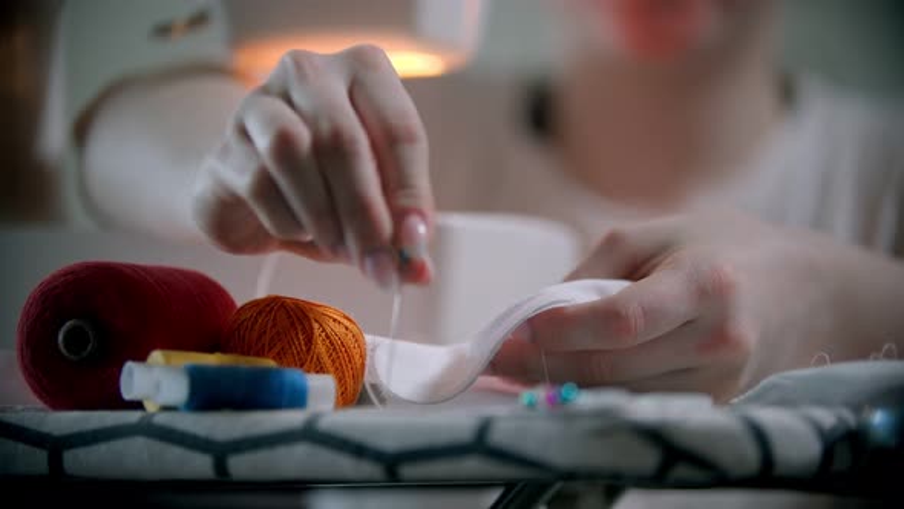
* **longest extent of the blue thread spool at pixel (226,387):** 2.6 inches.
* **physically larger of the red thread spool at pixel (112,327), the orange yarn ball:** The red thread spool.
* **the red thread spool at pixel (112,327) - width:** 2.0 inches.
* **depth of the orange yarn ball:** 16.7 inches.
